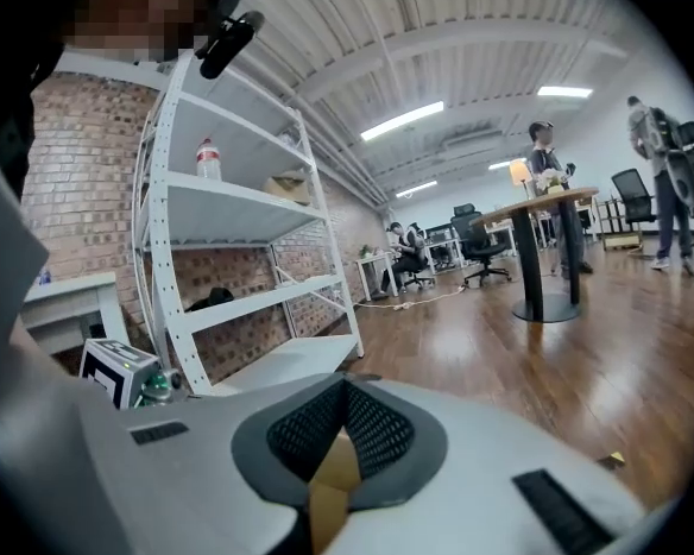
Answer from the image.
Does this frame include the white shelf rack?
yes
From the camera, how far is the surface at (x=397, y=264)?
From the viewpoint of this photo, the surface at (x=397, y=264) is 303.1 cm away.
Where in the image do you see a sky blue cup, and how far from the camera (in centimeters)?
I don't see the sky blue cup anywhere in the frame.
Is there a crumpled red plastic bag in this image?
no
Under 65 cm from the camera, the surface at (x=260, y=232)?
no
